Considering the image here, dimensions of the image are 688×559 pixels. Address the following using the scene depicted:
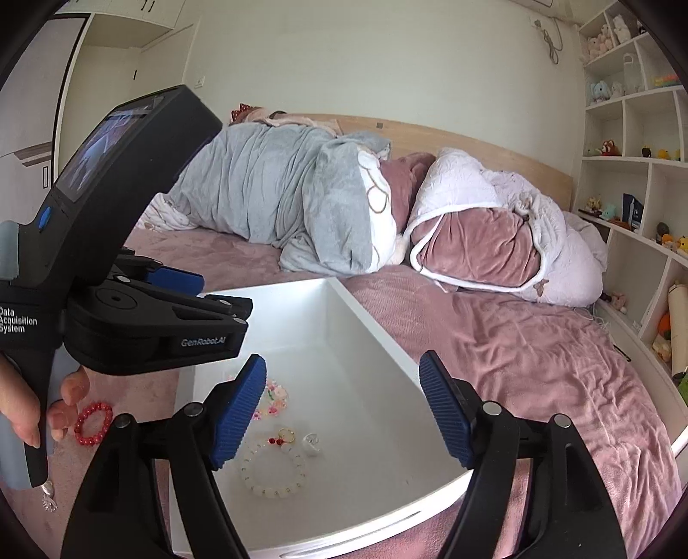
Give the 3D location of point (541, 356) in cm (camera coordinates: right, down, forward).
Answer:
(43.6, 15.6, 44.9)

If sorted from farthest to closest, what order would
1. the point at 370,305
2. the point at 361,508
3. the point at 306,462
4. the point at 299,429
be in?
the point at 370,305
the point at 299,429
the point at 306,462
the point at 361,508

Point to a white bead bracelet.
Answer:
(275, 473)

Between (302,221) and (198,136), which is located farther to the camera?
(302,221)

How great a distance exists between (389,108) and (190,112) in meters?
1.30

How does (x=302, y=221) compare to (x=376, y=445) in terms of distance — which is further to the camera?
(x=302, y=221)

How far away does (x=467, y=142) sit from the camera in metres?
0.99

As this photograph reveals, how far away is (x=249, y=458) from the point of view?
20.0cm

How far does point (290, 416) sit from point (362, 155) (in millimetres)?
596

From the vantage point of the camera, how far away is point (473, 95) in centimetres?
91.8

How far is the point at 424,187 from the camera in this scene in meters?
0.65

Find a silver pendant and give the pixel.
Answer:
(48,495)

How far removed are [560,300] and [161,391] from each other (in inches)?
40.60

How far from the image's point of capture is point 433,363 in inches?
3.80

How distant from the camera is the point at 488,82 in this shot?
0.86 meters

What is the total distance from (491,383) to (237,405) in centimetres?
44.3

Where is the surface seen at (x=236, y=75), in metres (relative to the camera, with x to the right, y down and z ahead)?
(-0.668, -1.314, 1.151)

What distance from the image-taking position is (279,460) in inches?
7.98

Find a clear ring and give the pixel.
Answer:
(312, 443)

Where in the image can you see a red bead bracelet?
(93, 424)

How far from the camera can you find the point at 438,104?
990mm
